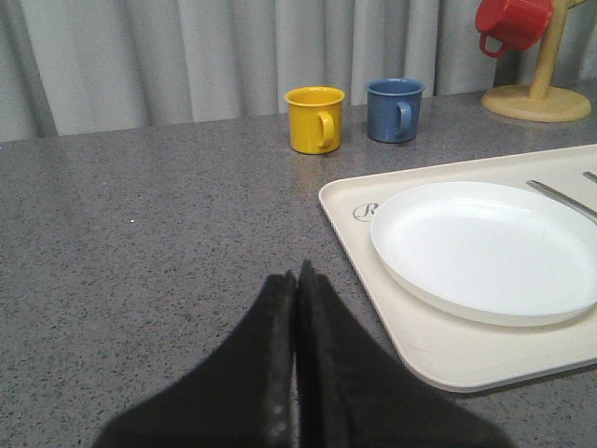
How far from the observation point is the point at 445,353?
0.30 meters

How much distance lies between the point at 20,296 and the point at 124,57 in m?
0.40

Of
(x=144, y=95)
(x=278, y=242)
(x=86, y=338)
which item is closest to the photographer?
(x=86, y=338)

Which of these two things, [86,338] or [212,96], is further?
[212,96]

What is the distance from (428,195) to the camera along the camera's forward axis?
1.489 feet

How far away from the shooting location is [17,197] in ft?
1.69

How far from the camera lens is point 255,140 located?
64.2cm

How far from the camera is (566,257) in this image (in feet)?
1.23

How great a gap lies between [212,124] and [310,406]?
660 millimetres

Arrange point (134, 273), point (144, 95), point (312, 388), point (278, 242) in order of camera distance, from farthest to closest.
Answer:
point (144, 95) → point (278, 242) → point (134, 273) → point (312, 388)

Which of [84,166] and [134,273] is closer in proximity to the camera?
[134,273]

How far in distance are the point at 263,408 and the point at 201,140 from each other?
61.5 centimetres

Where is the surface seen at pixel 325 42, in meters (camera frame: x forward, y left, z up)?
(0.716, -0.040, 0.251)

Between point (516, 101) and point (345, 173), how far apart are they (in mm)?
351

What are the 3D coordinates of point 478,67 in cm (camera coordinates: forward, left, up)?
(77.9, -30.4, 22.9)

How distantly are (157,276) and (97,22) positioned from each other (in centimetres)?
41.6

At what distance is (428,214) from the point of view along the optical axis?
44.1 cm

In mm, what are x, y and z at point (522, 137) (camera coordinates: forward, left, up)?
(614, -298, 87)

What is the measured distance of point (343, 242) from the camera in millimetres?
394

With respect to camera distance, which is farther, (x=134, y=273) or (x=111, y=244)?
(x=111, y=244)

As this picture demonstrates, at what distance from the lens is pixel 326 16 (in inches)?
27.44

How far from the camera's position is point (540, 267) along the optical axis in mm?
365

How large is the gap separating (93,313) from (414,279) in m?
0.25
